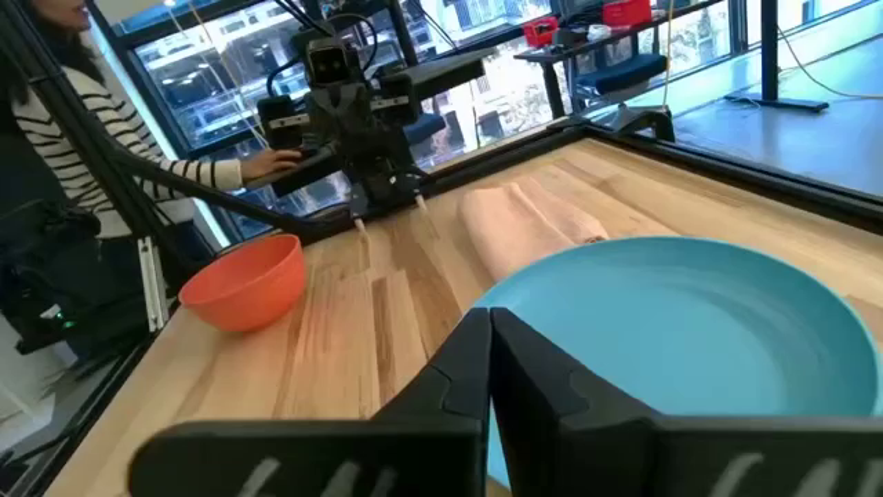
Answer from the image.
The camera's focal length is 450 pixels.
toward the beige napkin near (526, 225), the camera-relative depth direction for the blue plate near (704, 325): farther
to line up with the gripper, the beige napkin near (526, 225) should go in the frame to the left.
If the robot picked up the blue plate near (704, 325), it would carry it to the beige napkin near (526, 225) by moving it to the left in the frame.
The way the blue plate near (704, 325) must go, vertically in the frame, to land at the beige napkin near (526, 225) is up.
